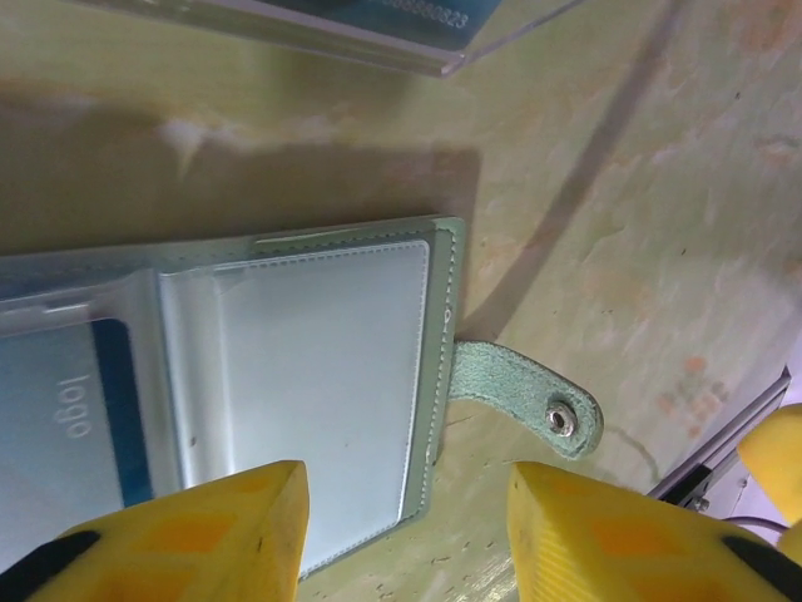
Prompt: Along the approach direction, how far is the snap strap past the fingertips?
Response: about 1.8 inches

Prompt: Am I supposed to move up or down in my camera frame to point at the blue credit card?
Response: up

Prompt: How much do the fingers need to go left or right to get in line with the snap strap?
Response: right by 1.5 inches

